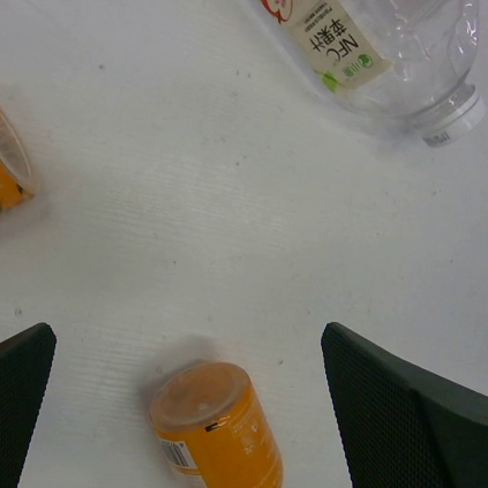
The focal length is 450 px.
Operator: With y pointing up, when moving the mouse from the fruit-printed orange bottle at (208, 420) to the white bottle cap at (465, 118), is the vertical offset positive or negative?
Robot: Positive
Operator: If you reflected this image in a mirror held along its side edge, would the reflection show the fruit-printed orange bottle at (208, 420) to the right or left of the white bottle cap at (465, 118)?
Robot: Right
Operator: If you spun the picture half a turn, which of the fruit-printed orange bottle at (208, 420) or the white bottle cap at (465, 118) would sit lower in the frame?
Robot: The white bottle cap
Operator: If the photo is rotated 180 degrees, on which side of the fruit-printed orange bottle at (208, 420) does the white bottle cap at (465, 118) appear, right or left?
Robot: Left
